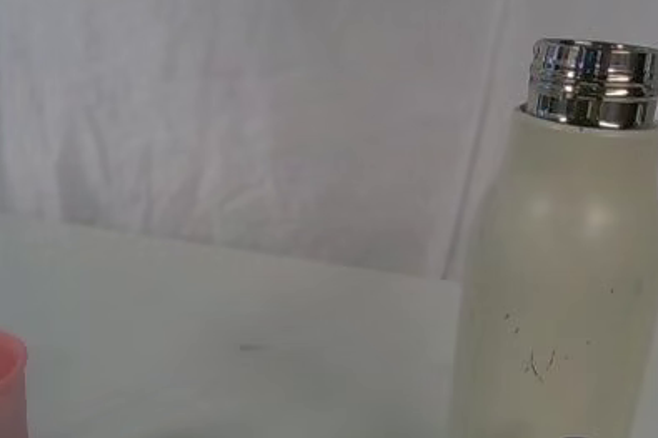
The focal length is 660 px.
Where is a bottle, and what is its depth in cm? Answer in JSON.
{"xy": [568, 257], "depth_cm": 20.2}
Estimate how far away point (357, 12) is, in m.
0.586
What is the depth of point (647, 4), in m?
0.532
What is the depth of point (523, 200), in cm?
20.9
